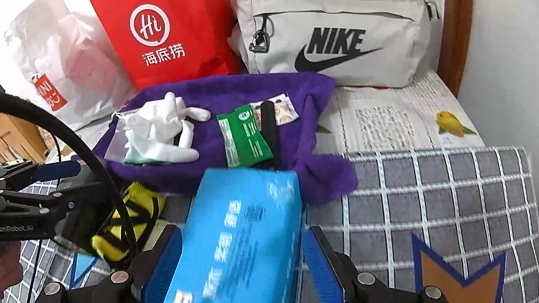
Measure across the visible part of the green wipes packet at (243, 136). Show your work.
Physical span ≈ 4.8 cm
Edge pixels: (224, 144), (258, 131)
Span in the image = √((258 - 224)² + (144 - 131)²) = 36 px
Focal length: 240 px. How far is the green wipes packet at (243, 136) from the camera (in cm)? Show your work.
Distance from the camera = focal length × physical span / span in the image = 240 × 4.8 / 36 = 32.0 cm
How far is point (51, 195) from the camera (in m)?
0.139
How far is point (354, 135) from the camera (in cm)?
29.1
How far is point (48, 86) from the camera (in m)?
0.372
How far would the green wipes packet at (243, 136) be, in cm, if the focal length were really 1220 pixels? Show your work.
Distance from the camera = focal length × physical span / span in the image = 1220 × 4.8 / 36 = 162.7 cm
